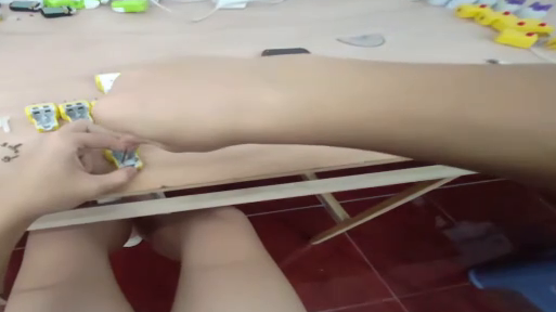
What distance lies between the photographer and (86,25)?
1.747 ft

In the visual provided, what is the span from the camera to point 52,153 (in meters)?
0.243

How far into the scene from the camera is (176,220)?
640 mm

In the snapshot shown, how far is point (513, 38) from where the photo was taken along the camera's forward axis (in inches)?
31.13

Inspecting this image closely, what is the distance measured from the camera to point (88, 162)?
304mm

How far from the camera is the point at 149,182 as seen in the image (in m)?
0.335
